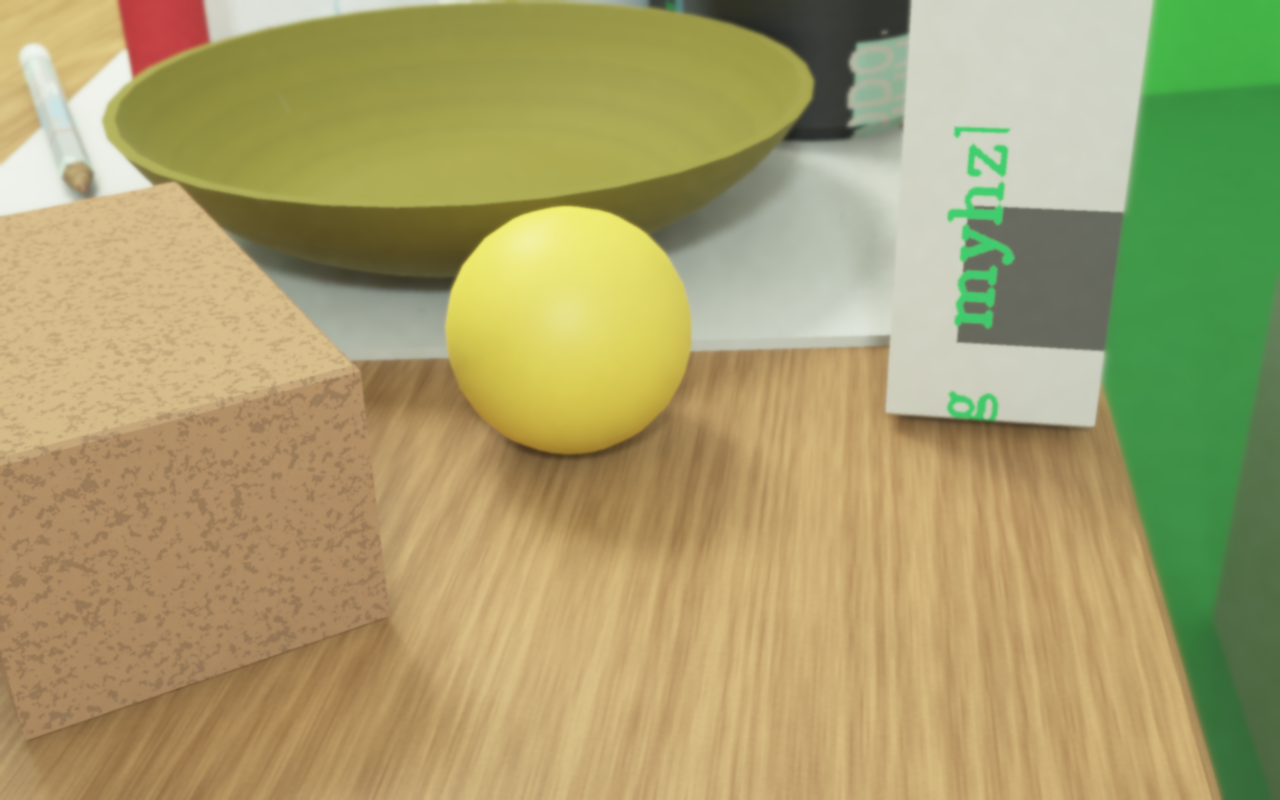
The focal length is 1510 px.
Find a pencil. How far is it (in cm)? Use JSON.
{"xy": [57, 120], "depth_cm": 43.0}
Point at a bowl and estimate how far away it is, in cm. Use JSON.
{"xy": [456, 124], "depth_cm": 42.3}
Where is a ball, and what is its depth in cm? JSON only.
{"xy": [568, 330], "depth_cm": 25.1}
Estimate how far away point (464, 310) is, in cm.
26.0
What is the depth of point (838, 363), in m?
0.309
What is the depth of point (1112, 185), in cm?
25.5
